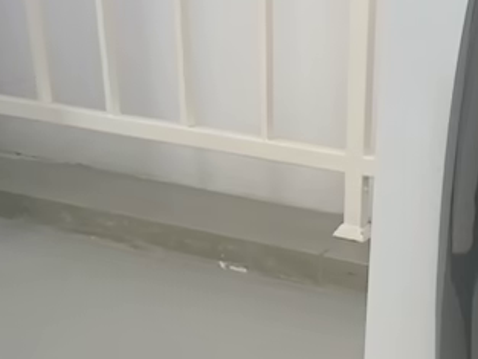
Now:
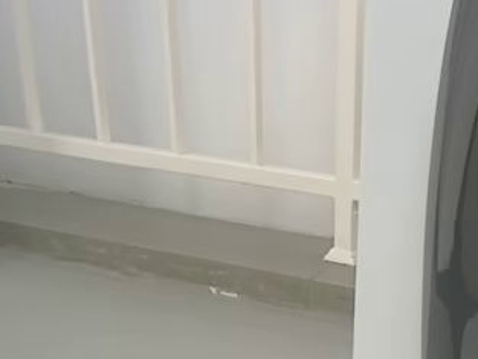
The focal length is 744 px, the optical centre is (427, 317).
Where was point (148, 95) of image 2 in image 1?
[158, 67]
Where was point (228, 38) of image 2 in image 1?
[239, 10]
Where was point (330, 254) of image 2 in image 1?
[340, 230]
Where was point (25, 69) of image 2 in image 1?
[34, 39]
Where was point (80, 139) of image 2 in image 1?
[89, 111]
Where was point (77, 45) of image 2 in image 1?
[87, 15]
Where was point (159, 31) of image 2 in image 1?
[170, 2]
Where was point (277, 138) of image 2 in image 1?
[287, 112]
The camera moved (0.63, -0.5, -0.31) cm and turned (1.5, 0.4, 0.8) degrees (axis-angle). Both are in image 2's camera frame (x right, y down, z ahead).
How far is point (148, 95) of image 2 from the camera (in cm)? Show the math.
In image 1: (158, 67)
Lens distortion: small
Without the rotation = (158, 67) rotated by (-1.5, -0.4, -0.8) degrees = (151, 92)
Shift in x = 151 - 148 = 3 px, too small to triangulate
Depth by eye: about 123.6 cm
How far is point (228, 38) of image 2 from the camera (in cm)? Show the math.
In image 1: (239, 10)
Lens distortion: small
Without the rotation = (239, 10) rotated by (-1.5, -0.4, -0.8) degrees = (231, 35)
Shift in x = 231 - 228 = 3 px, too small to triangulate
Depth by eye: about 115.7 cm
